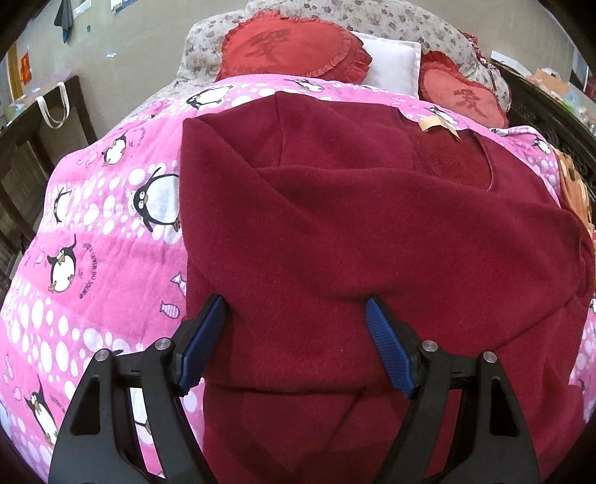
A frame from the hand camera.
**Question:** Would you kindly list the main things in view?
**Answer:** Garment, patterned bedding, cushions, dark furniture, gripper fingers

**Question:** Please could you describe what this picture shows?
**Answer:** A dark red garment lies on pink penguin-print bedding in front of a gripper with blue-padded fingers, with red and white cushions behind it.

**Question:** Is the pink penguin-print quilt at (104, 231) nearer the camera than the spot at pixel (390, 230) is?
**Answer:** No.

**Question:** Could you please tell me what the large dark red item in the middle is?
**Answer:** A sweatshirt or similar garment

